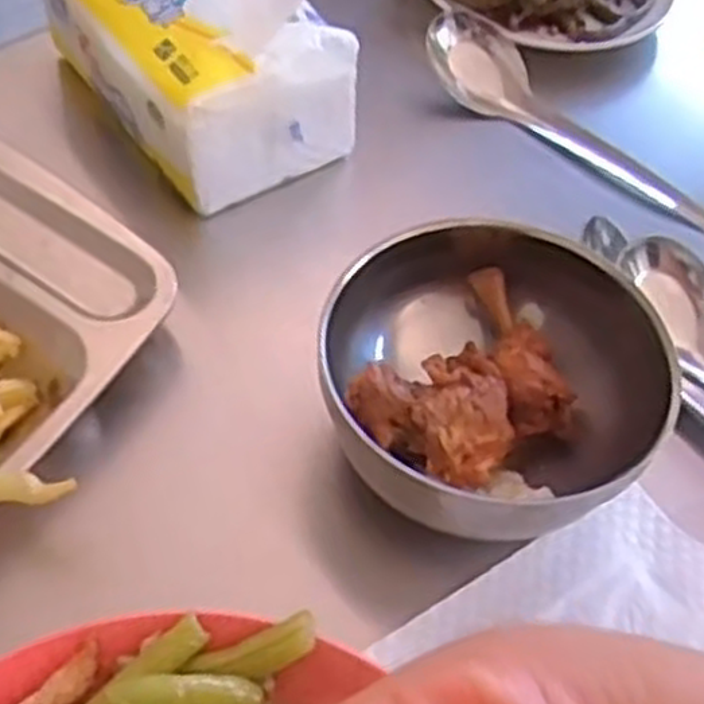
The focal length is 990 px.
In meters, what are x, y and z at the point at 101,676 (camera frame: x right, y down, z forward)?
(-0.072, 0.093, 0.282)

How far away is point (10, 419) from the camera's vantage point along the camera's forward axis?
0.357m

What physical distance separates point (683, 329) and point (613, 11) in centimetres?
22.0

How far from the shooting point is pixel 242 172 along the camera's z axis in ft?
1.451

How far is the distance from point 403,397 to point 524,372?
4.7 cm

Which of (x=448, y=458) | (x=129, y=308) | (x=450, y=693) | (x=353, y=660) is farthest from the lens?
(x=129, y=308)

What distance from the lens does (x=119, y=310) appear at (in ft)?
1.281

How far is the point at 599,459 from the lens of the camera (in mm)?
373

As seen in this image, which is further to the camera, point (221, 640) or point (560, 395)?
point (560, 395)

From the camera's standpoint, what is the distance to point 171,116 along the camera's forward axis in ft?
1.340

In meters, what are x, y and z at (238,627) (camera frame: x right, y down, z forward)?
(-0.033, 0.082, 0.292)

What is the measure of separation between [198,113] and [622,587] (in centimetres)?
24.6

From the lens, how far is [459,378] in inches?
13.89

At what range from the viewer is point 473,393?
35.0cm

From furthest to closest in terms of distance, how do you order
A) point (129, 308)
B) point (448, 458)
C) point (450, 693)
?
point (129, 308) > point (448, 458) > point (450, 693)

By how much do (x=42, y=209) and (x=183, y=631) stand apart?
20.5 centimetres

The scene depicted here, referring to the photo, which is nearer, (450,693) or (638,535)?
(450,693)

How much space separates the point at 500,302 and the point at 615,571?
0.107 meters

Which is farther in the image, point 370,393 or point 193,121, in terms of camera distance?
point 193,121

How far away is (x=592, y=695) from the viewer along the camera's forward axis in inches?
3.99

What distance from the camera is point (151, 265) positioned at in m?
0.396

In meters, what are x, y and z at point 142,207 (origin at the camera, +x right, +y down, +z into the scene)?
(-0.104, -0.071, 0.487)

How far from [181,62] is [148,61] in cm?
1.6
